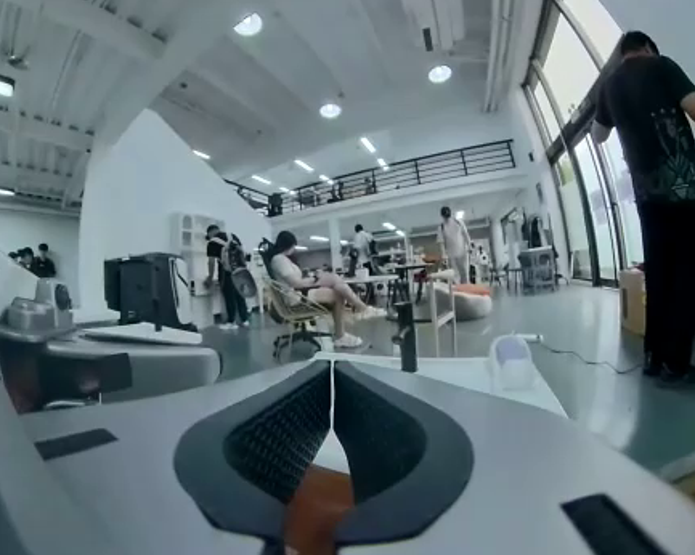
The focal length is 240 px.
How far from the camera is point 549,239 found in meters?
4.038

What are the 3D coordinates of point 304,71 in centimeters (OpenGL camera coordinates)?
(-100.9, 486.3, -451.2)

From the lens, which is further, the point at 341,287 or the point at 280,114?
the point at 280,114

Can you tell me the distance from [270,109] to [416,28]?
4428mm

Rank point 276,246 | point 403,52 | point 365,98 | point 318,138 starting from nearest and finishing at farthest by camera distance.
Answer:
point 276,246
point 403,52
point 365,98
point 318,138

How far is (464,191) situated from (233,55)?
6.269m

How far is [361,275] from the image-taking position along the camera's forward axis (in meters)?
1.999

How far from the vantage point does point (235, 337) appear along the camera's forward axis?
9.510 ft

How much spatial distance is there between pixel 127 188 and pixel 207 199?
5.231 feet

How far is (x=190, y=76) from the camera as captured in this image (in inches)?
156.26

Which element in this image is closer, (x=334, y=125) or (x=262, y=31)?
(x=262, y=31)

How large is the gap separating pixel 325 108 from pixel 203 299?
509.2 centimetres

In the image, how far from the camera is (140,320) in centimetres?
207.8

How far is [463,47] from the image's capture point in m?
3.488

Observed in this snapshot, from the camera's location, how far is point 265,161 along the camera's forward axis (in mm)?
7287

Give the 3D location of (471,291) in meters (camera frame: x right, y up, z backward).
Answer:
(1.537, -0.197, -2.892)

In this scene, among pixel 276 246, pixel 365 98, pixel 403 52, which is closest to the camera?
pixel 276 246

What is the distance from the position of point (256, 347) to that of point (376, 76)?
6.283 metres

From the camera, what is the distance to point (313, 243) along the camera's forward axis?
23.951 feet

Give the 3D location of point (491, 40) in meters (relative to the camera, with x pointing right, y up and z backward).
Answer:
(2.808, 4.301, -2.922)

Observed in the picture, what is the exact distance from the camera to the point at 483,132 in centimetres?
518.8

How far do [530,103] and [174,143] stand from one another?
725.5 cm

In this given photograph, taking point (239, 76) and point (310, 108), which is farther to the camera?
point (310, 108)
